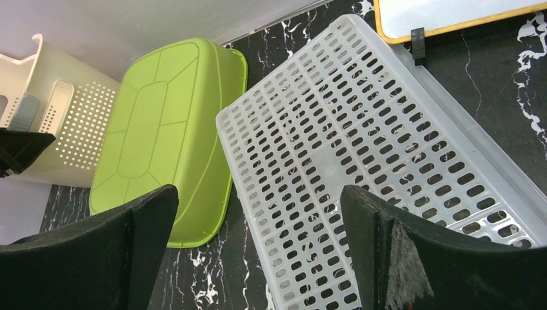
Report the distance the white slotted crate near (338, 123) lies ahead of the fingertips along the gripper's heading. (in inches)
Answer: about 3.9 inches
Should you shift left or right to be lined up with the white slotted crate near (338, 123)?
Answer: right
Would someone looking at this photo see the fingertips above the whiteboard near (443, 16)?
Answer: no
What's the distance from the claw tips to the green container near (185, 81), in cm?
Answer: about 33.0 centimetres
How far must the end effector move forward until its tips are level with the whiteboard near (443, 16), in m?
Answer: about 0.216 metres
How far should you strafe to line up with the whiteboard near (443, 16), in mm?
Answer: right 191 millimetres
